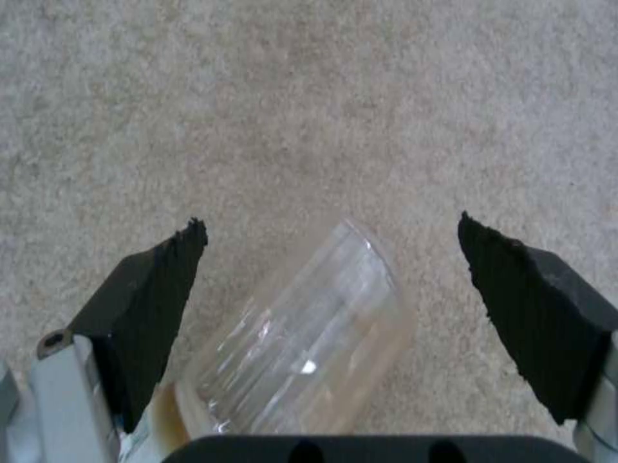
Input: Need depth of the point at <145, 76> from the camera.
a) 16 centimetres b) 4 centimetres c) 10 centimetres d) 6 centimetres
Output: a) 16 centimetres
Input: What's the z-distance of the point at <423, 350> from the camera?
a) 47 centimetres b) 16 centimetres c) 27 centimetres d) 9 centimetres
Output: b) 16 centimetres
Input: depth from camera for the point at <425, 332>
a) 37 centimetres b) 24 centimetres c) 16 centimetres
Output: c) 16 centimetres
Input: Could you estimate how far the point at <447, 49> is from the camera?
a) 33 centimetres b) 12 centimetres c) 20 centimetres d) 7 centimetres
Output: c) 20 centimetres
